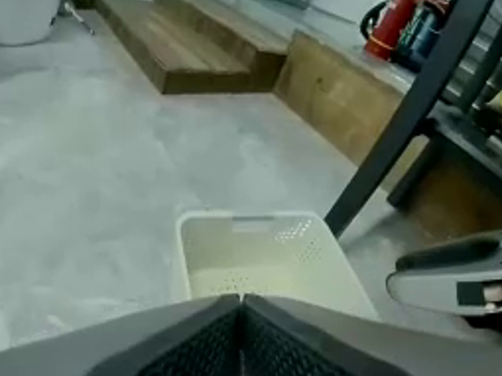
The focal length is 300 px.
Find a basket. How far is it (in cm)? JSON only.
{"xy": [229, 254], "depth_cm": 49.0}
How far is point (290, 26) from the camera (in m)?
1.364
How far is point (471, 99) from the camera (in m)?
0.695
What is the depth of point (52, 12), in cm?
98.6
